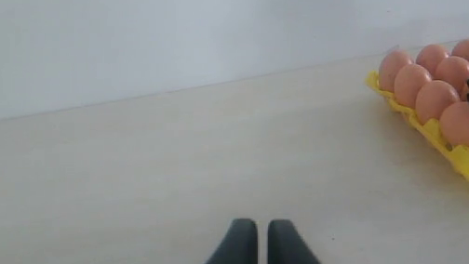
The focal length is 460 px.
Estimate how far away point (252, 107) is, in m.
0.608
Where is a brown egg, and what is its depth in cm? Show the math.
Location: (396, 59)
Endpoints: (379, 86), (404, 51)
Size in the image = sqrt((404 - 379)^2 + (86 - 51)^2) = 43 px
Real size ≈ 4.7 cm
Distance = focal length * real size / size in the image = 460 * 4.7 / 43 = 50.3 cm
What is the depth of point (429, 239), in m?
0.370
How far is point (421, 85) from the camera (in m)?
0.468
